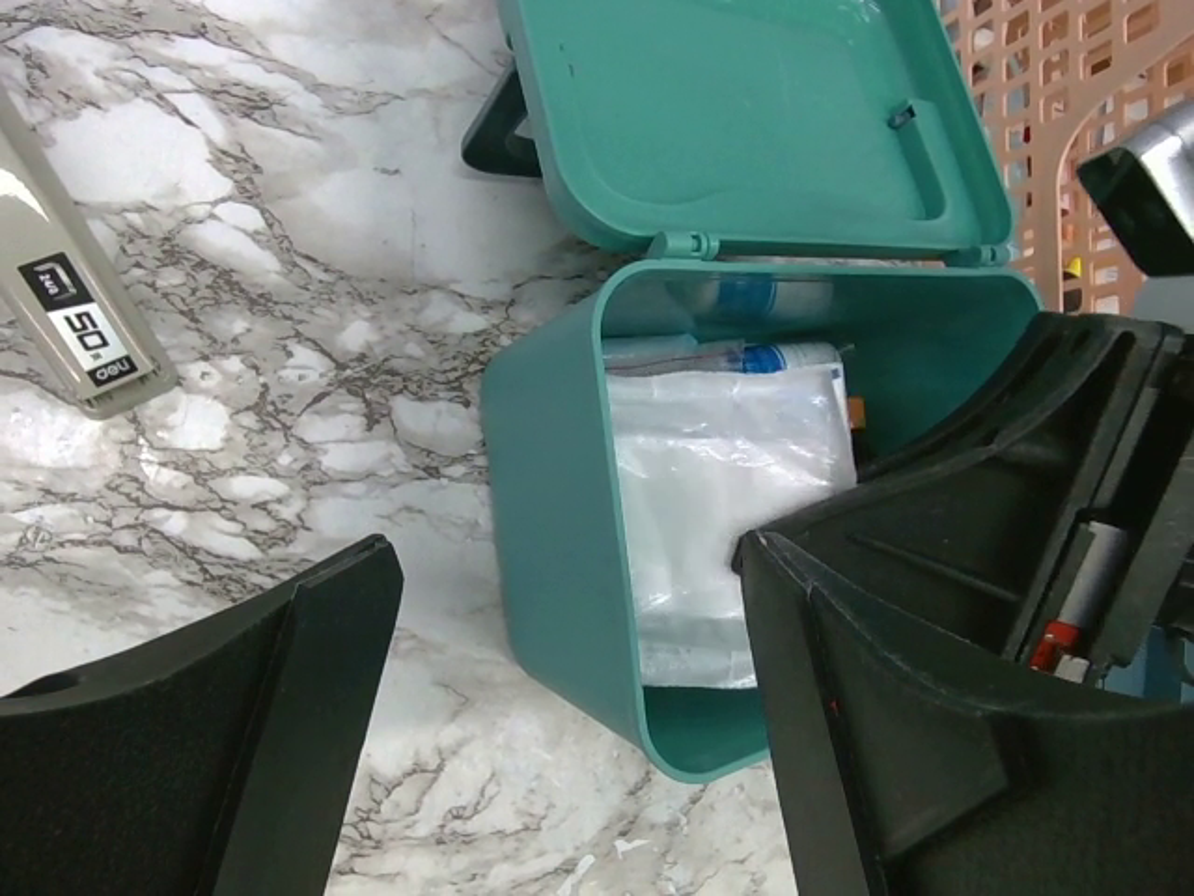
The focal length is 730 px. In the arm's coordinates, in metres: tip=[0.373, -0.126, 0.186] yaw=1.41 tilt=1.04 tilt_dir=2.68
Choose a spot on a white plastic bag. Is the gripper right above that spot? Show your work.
White plastic bag: at (728, 504)
Going straight down, the gripper lands at: (396, 537)
Error right in the picture ~ 0.089 m
Error up in the picture ~ 0.011 m
Picture right, in the arm's axes = (cos(yaw), sin(yaw)) = (cos(1.41), sin(1.41)) = (0.160, 0.987)
Picture up, in the arm's axes = (-sin(yaw), cos(yaw)) = (-0.987, 0.160)
Move = error right * picture right + error up * picture up = 0.089 * (0.160, 0.987) + 0.011 * (-0.987, 0.160) = (0.003, 0.090) m
Target = tip + move = (0.373, -0.126) + (0.003, 0.090) = (0.376, -0.036) m
Distance to move = sqrt(0.003**2 + 0.090**2) = 0.090 m
Lined up (within 0.02 m)? 0.090 >= 0.02, so no
